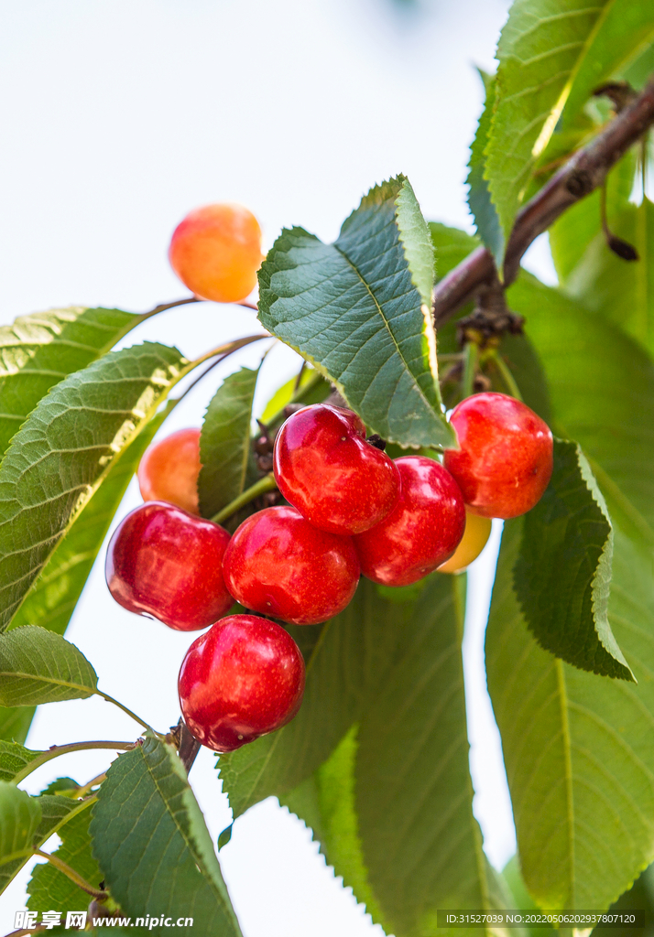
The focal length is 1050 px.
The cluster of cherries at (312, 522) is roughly 6.3 centimetres across.
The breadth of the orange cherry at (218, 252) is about 2.0 centimetres.
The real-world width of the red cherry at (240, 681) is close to 2.2 centimetres.
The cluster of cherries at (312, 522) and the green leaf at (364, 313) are 3.3 centimetres apart.
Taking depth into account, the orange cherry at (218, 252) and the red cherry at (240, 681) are 10.5 centimetres apart.
